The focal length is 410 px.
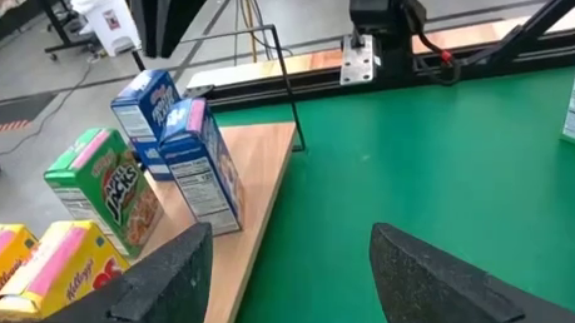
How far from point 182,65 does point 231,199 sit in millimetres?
2974

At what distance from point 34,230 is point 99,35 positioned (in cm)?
222.4

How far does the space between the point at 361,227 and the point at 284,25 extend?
316.4cm

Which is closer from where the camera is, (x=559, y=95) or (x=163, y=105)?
(x=163, y=105)

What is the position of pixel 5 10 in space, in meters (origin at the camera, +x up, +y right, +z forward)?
(1.929, -3.591, 4.889)

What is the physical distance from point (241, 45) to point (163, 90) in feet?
9.202

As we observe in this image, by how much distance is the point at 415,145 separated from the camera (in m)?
0.522

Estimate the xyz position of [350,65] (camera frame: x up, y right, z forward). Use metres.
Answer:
(0.158, 0.102, 0.681)

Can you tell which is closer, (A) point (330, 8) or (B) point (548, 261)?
(B) point (548, 261)

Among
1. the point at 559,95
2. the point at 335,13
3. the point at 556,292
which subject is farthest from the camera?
the point at 335,13

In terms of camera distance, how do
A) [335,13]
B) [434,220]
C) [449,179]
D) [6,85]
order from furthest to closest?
[6,85], [335,13], [449,179], [434,220]

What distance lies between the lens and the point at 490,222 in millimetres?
411

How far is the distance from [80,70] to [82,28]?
748 millimetres

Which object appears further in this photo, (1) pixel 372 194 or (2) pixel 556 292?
(1) pixel 372 194

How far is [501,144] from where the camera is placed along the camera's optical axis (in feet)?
1.608

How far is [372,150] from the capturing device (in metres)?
0.533

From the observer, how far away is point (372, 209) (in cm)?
45.7

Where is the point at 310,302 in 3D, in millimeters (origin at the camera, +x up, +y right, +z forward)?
(-133, 21, 384)

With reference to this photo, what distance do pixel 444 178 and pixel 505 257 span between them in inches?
4.52

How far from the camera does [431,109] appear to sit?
574 mm

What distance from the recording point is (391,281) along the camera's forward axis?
94 mm

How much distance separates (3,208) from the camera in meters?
2.141

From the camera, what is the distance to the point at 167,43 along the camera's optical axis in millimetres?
304
